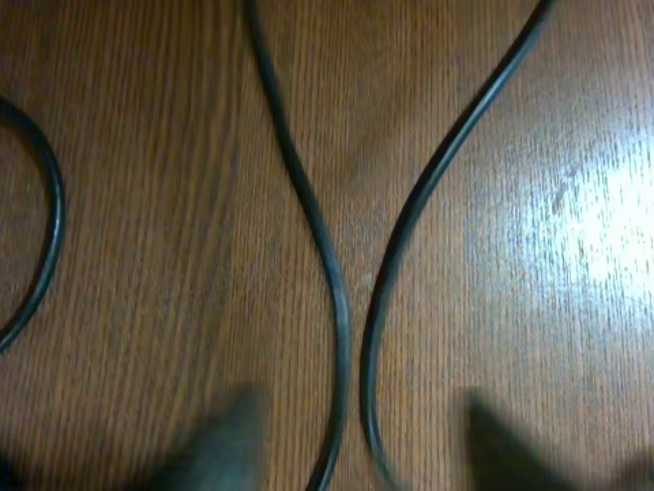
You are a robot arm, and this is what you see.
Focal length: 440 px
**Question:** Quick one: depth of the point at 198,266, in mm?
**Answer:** 194 mm.

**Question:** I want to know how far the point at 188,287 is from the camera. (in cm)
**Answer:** 19.2 cm.

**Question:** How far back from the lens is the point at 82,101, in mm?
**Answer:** 211 mm.

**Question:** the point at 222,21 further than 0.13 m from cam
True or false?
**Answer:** True.

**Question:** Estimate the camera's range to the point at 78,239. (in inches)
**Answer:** 7.8 in.

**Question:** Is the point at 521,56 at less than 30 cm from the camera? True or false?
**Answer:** True.

